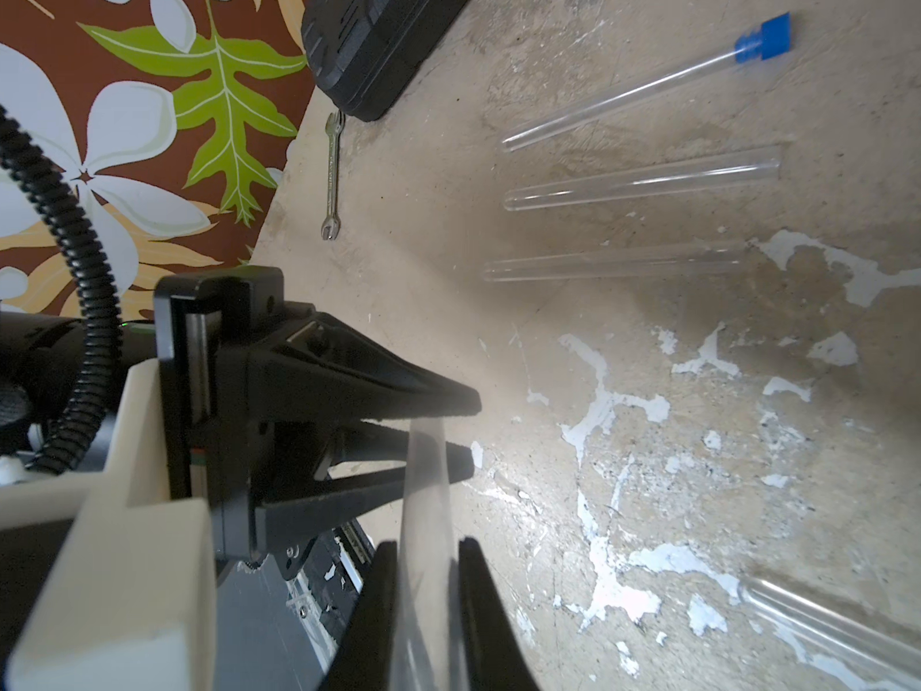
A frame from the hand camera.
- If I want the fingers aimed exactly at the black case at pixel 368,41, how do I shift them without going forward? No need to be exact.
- Shift 2 in left and 6 in up.
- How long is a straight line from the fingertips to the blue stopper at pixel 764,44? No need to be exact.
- 11 in away.
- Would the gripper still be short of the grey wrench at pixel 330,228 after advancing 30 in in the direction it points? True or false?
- false
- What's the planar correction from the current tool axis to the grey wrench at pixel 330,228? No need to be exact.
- Needs 4 in left and 0 in up to point at the grey wrench at pixel 330,228.
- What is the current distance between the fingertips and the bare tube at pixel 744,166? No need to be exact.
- Estimated at 9 in.
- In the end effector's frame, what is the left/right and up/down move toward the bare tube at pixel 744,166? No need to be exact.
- To center the bare tube at pixel 744,166 on the tool axis, the gripper moves 6 in right and 3 in up.
